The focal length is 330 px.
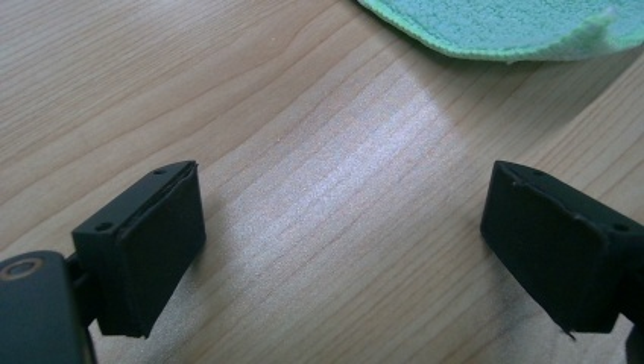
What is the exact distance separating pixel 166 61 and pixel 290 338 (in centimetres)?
10.9

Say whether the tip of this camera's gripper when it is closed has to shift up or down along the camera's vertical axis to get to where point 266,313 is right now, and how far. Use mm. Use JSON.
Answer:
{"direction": "down", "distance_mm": 35}

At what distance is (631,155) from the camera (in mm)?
112

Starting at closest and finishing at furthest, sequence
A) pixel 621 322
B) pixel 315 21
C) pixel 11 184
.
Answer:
pixel 621 322, pixel 11 184, pixel 315 21

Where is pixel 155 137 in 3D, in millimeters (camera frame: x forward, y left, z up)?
(113, 57, 16)

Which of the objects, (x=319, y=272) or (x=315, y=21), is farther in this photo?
(x=315, y=21)

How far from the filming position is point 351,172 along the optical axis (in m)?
0.109

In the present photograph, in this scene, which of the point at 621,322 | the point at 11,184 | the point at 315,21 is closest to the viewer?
the point at 621,322

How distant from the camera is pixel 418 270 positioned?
97 mm

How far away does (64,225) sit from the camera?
3.99 inches

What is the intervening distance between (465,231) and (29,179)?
14.1 cm

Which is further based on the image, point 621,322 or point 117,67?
point 117,67

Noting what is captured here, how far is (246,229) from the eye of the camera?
0.101 meters

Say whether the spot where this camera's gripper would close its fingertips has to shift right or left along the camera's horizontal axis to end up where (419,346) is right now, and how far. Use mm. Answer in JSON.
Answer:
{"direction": "right", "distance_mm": 17}

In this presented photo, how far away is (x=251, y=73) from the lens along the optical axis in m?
0.123

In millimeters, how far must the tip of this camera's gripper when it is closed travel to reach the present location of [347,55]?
53

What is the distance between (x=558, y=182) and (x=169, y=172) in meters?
0.092

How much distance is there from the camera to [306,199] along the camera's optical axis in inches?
4.14

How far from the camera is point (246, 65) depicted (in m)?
0.125

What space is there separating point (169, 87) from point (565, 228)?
12.6cm

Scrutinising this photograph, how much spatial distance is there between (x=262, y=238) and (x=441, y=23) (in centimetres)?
10.7

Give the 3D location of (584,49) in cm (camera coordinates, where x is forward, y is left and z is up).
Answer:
(9.8, -7.8, 4.0)

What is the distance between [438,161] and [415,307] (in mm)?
47

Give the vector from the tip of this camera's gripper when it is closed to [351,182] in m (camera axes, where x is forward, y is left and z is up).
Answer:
(-0.004, 0.000, 0.002)

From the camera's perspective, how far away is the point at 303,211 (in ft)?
0.340

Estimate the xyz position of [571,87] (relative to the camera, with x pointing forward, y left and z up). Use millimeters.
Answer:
(122, -93, 36)

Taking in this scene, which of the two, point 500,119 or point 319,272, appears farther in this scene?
point 500,119
